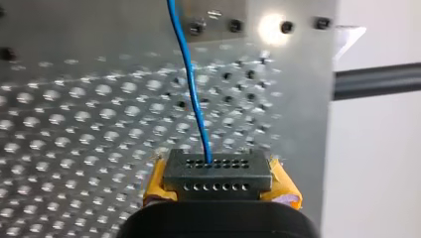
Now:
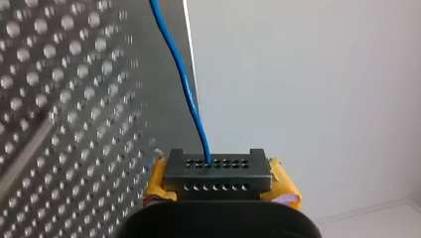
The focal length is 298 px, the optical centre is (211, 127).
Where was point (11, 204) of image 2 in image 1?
out of view
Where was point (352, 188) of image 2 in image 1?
out of view
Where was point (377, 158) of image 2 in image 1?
out of view
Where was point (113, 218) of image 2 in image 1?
out of view
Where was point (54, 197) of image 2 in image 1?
out of view
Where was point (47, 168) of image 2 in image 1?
out of view
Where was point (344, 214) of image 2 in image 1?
out of view
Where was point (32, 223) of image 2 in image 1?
out of view
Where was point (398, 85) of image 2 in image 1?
out of view
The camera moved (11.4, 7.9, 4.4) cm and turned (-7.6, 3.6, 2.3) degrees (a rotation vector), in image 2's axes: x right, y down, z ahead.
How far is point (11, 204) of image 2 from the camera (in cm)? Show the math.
Same point in image 1: out of view, so can't triangulate
Depth by eye ≈ 29.3 cm
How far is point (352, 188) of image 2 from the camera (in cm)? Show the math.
Same point in image 1: out of view, so can't triangulate
Depth by eye ≈ 131.8 cm
